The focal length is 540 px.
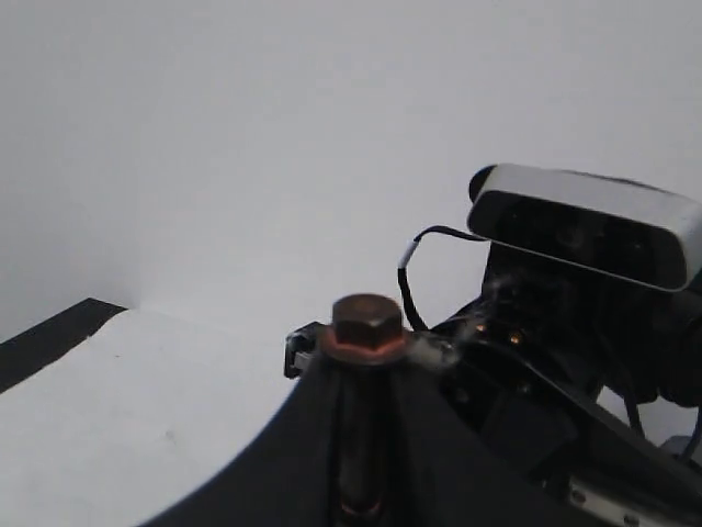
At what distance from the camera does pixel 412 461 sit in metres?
0.08

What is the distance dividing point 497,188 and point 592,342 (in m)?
0.07

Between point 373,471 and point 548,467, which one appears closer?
point 373,471

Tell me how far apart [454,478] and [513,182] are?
0.456ft

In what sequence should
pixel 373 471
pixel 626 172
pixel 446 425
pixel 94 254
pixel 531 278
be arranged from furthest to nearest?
pixel 94 254 → pixel 626 172 → pixel 531 278 → pixel 373 471 → pixel 446 425

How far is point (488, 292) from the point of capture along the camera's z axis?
207mm

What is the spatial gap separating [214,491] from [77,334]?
2.296 ft

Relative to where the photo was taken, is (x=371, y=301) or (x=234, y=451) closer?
(x=371, y=301)

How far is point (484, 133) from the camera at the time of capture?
556 mm

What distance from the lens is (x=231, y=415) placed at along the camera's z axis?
1.936 ft

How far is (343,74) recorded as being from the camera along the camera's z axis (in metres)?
0.57

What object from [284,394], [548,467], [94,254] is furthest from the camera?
[94,254]

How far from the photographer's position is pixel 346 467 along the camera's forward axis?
10.6 centimetres

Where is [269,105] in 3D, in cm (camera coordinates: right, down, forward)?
(-9.3, -15.0, 60.8)

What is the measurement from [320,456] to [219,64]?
0.59m

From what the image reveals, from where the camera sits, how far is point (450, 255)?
632mm

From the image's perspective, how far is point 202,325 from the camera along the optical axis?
29.46 inches

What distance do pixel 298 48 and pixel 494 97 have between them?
20.8 centimetres

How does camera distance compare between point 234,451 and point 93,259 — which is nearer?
point 234,451

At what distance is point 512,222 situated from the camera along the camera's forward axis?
0.20 meters

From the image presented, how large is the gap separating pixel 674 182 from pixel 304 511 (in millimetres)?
568

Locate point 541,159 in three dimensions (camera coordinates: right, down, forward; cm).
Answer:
(19.1, -8.1, 54.9)

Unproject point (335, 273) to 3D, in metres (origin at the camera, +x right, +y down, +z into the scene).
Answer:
(-0.021, 0.043, 0.678)
